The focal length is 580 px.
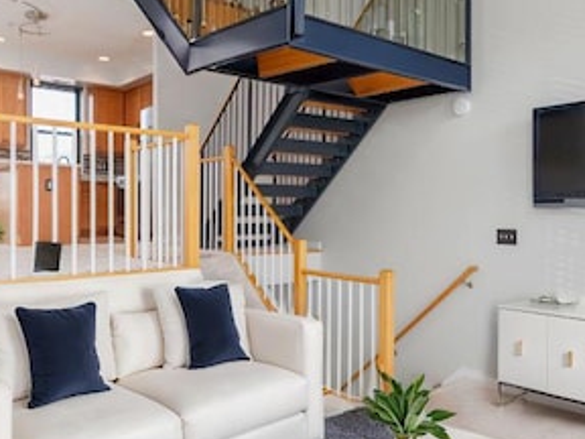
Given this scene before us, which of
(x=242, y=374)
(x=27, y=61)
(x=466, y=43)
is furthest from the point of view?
(x=27, y=61)

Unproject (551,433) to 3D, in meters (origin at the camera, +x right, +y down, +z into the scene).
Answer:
(1.49, 1.23, 3.31)

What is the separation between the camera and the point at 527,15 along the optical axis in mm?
4026

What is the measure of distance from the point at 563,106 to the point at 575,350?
1.56m

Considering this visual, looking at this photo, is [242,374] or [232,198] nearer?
[242,374]

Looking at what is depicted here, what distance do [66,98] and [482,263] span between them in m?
7.00

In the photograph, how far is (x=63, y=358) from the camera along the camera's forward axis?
2417mm

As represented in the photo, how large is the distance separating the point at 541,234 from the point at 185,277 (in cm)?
242

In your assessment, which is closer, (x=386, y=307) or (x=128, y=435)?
(x=128, y=435)

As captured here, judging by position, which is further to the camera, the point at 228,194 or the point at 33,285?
the point at 228,194

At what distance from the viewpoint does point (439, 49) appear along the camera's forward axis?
14.4ft

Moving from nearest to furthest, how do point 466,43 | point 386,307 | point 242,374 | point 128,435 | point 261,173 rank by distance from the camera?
point 128,435, point 242,374, point 386,307, point 466,43, point 261,173

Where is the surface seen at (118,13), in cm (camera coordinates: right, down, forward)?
(-192, -228, 639)

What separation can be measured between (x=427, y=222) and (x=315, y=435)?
7.57 feet

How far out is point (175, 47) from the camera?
4.49m

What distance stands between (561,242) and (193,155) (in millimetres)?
2500

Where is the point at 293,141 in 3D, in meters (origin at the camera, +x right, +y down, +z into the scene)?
(0.01, -0.68, 5.03)

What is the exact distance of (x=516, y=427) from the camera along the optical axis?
341 cm

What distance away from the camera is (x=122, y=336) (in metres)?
2.84

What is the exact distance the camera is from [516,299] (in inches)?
161

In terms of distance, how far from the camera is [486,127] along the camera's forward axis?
4.29 metres

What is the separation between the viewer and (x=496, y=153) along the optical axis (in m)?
4.23

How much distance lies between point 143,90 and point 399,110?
17.2 ft
